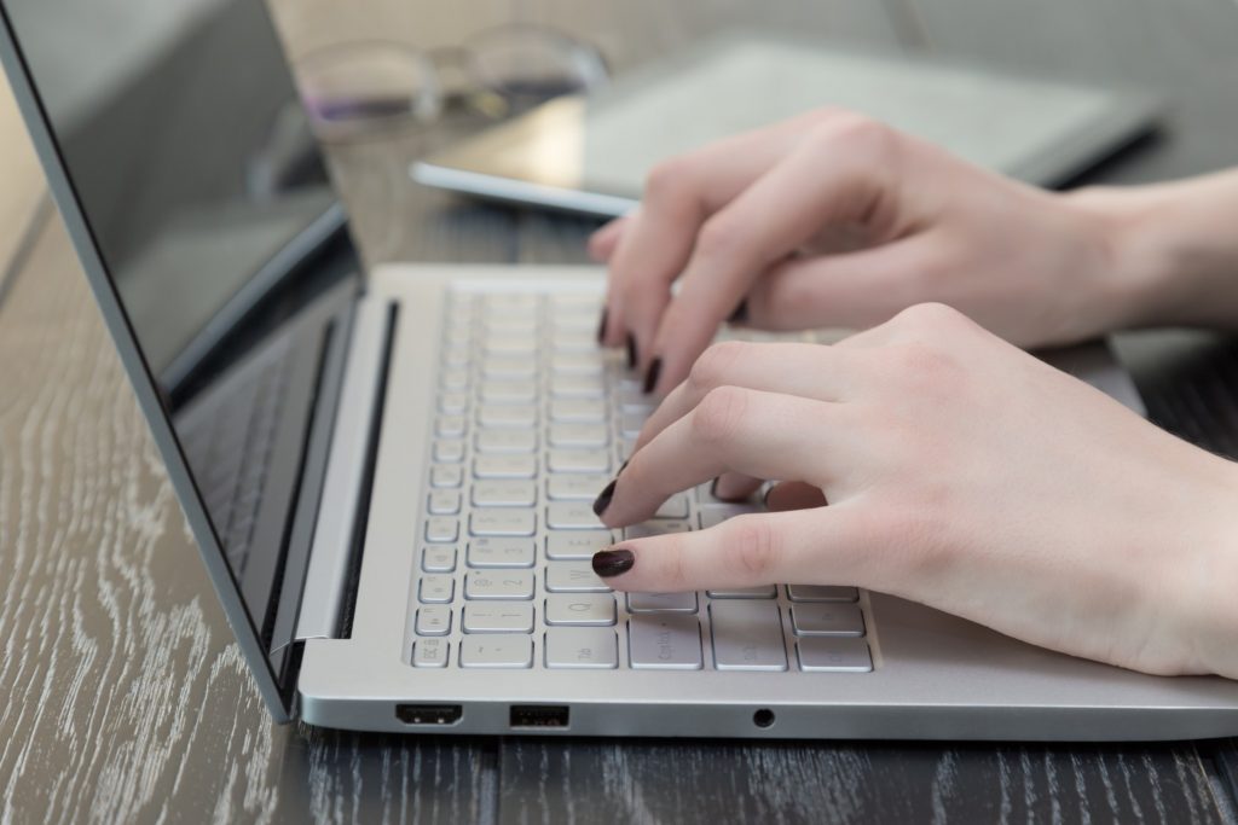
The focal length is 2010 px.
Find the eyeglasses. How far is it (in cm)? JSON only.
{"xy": [443, 79], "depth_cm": 78.2}
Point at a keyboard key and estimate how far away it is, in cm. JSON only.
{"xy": [665, 642], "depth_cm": 46.9}
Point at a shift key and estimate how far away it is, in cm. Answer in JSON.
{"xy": [746, 635], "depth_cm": 47.1}
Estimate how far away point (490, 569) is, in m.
0.49
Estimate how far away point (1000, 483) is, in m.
0.47
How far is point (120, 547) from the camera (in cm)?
53.2
